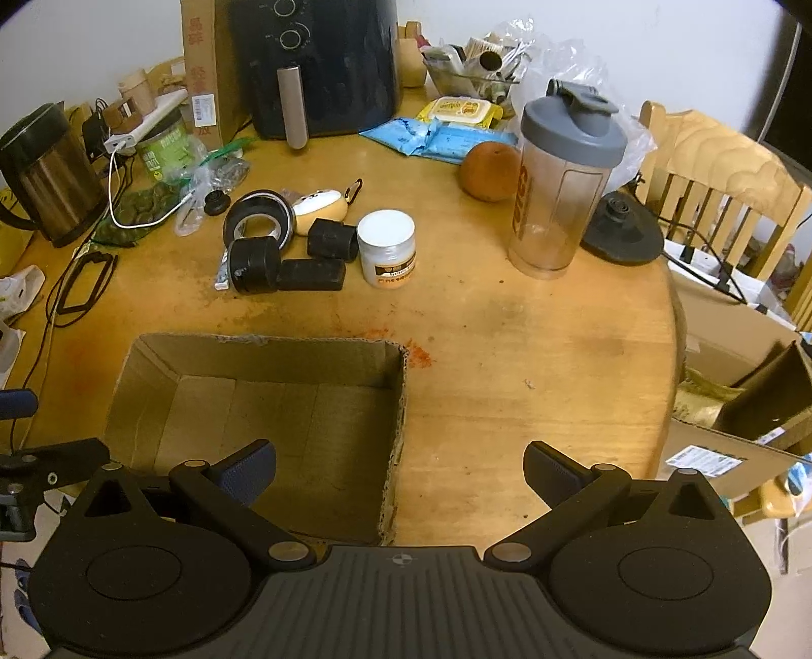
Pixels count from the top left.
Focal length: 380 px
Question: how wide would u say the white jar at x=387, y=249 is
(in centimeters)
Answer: 5.2 centimeters

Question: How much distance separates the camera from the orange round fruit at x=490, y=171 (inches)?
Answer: 15.9 inches

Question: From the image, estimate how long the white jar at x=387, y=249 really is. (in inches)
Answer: 3.0 inches

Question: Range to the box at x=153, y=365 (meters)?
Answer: 0.290 meters

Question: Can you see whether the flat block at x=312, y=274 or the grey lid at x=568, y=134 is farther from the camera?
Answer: the flat block

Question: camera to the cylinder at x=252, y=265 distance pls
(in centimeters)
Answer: 33.8 centimeters

